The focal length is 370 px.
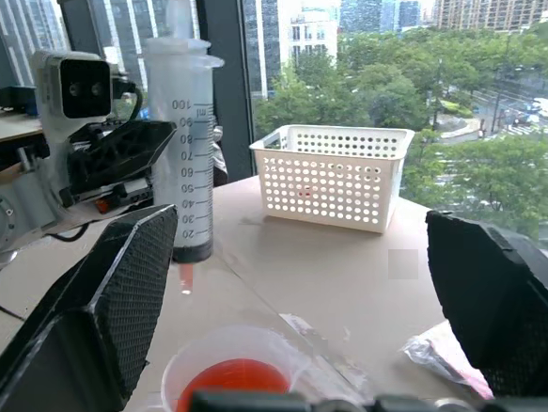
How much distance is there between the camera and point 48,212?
28.7cm

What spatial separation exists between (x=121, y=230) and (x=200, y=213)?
199 mm

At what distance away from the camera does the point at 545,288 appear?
0.208ft

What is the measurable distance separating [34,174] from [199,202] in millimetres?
131

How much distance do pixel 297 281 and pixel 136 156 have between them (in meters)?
0.312

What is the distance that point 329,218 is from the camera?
2.005 feet

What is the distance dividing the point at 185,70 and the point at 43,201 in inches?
6.13

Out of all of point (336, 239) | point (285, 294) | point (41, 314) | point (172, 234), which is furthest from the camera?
point (336, 239)

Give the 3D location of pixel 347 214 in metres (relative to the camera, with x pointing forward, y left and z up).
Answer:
(0.593, -0.115, -0.014)

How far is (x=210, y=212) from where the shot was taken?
29.1cm

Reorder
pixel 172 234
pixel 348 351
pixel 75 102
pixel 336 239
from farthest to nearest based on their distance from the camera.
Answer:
pixel 336 239 > pixel 348 351 > pixel 75 102 > pixel 172 234

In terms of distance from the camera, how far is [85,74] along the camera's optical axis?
0.814 ft

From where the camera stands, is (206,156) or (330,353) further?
(330,353)

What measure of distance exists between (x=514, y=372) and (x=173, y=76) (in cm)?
23.6

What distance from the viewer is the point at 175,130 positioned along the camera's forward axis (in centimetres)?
24.2

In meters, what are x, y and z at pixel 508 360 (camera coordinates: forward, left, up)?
(0.070, -0.044, -0.029)

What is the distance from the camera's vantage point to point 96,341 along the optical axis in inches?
2.39

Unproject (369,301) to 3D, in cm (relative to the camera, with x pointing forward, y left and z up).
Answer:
(44.8, -11.4, -11.4)

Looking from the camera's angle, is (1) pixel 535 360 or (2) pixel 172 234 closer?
(1) pixel 535 360

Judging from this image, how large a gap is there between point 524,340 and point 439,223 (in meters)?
0.035

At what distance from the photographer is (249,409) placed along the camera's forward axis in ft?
0.152

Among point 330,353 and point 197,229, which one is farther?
point 330,353

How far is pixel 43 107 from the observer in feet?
0.830
